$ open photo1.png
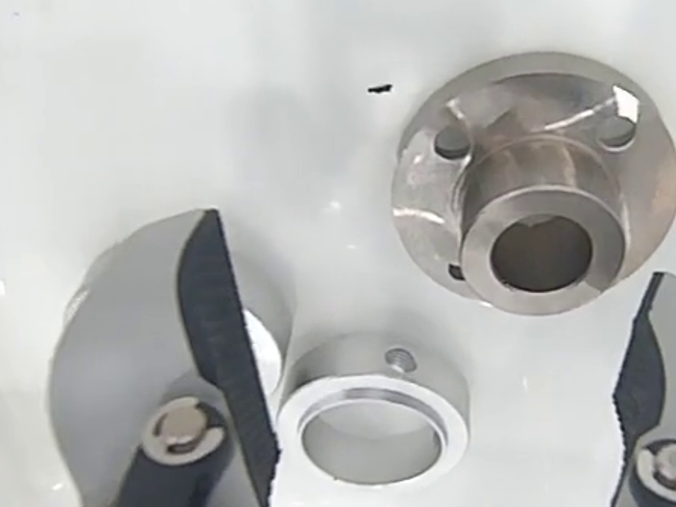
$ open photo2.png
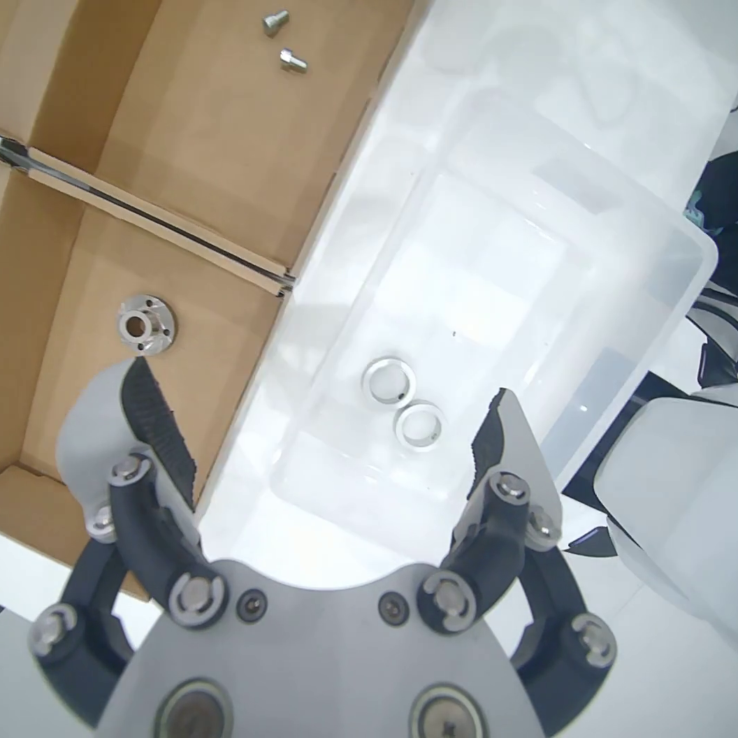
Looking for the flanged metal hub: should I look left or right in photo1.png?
right

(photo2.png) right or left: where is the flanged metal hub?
left

